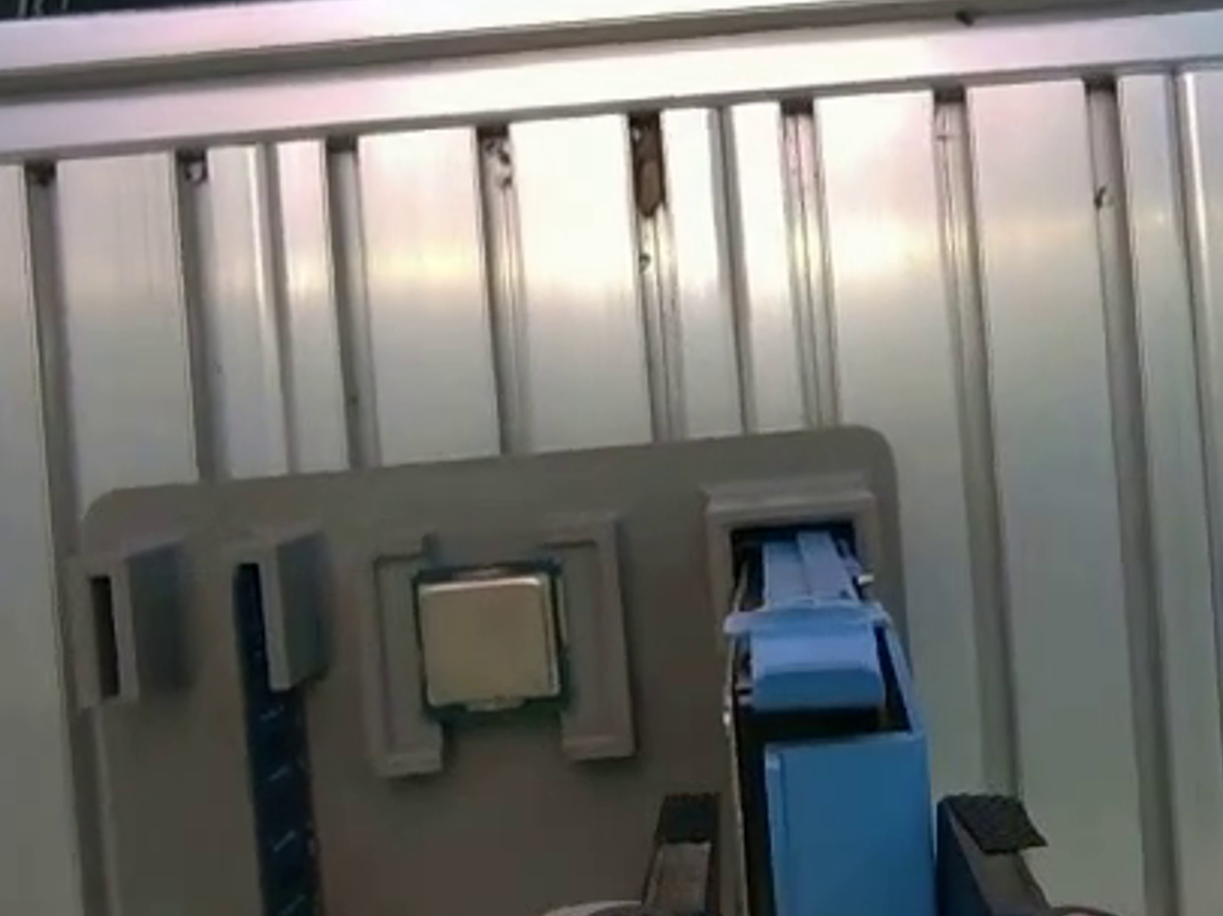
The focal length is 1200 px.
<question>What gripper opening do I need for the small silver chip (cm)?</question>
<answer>3.3 cm wide.</answer>
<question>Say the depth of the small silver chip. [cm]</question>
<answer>Somewhere near 29.1 cm.</answer>
